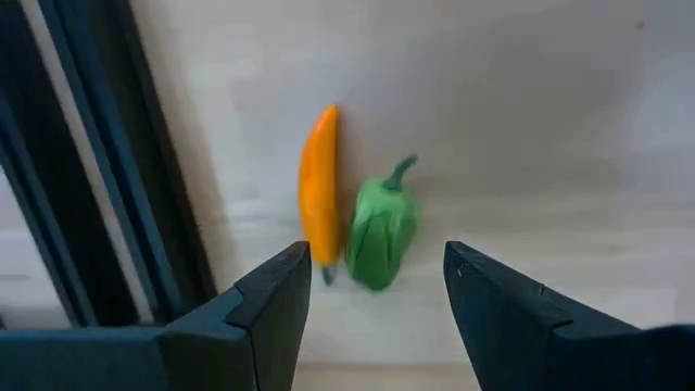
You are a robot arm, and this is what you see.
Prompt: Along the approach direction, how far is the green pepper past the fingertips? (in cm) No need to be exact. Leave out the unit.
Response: 1

